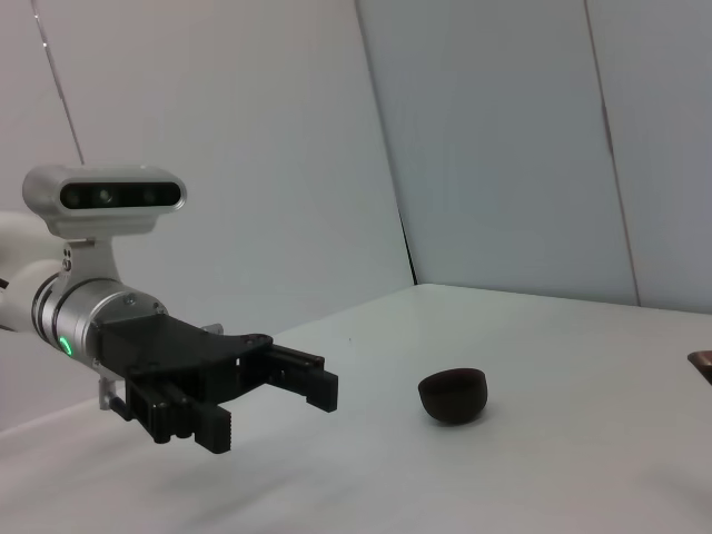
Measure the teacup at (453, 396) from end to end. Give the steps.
True size ≈ 4.9 cm
Edge pixels: (421, 402), (486, 392)
Size in pixels = √((486 - 421)² + (402 - 392)²) = 66 px
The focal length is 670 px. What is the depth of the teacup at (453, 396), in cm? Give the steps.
Depth = focal length × true size / size in pixels = 670 × 4.9 / 66 = 49.7 cm
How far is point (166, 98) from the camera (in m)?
0.833
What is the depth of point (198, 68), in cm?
84.9
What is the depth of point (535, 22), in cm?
68.5
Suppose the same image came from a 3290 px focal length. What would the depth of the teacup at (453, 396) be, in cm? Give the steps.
Depth = focal length × true size / size in pixels = 3290 × 4.9 / 66 = 244.3 cm
